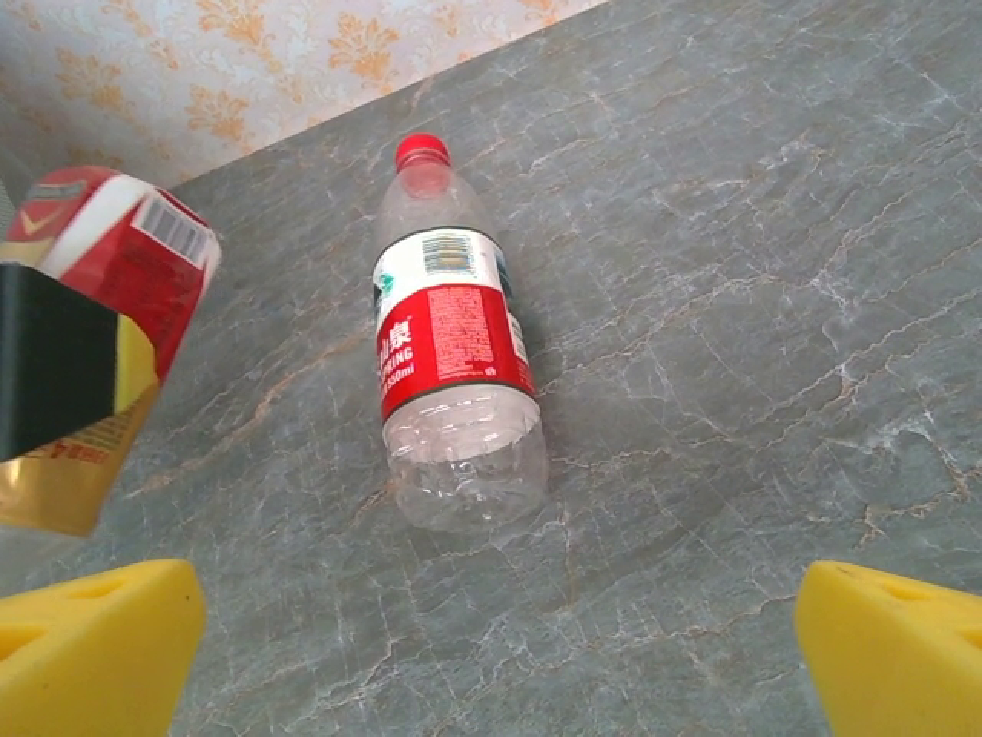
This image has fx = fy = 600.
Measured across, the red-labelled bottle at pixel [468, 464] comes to 2.4 inches.
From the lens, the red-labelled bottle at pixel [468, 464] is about 9.1 inches away.
